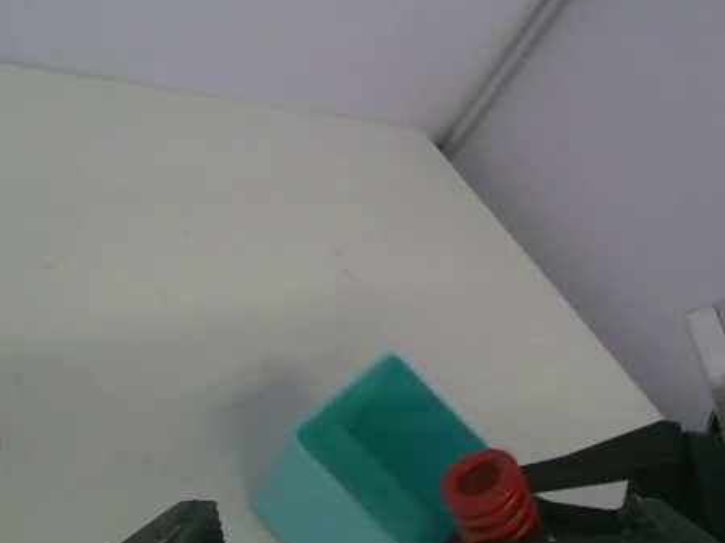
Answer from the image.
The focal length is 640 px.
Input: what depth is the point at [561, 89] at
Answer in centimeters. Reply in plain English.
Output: The distance between the camera and the point at [561, 89] comes out to 76.4cm.
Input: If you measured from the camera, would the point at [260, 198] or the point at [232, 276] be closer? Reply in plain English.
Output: Comparing the point at [260, 198] with the point at [232, 276], the nearer to the camera is the point at [232, 276].
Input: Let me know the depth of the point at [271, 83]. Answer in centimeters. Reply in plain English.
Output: The distance between the lens and the point at [271, 83] is 64.9cm.
